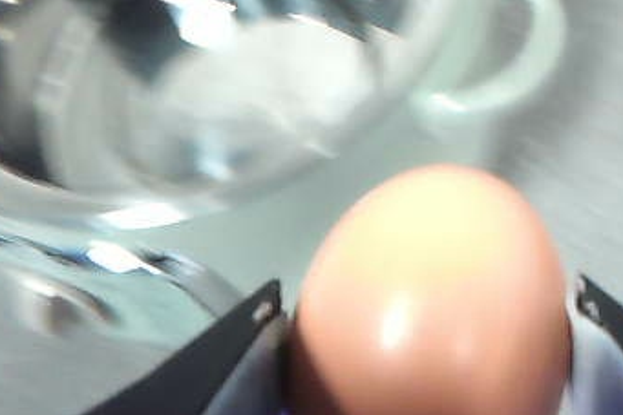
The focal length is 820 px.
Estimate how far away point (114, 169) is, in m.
0.39
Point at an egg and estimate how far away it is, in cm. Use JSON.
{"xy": [432, 355], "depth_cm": 10.5}
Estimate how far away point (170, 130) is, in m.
0.41
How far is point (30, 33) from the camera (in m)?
0.39
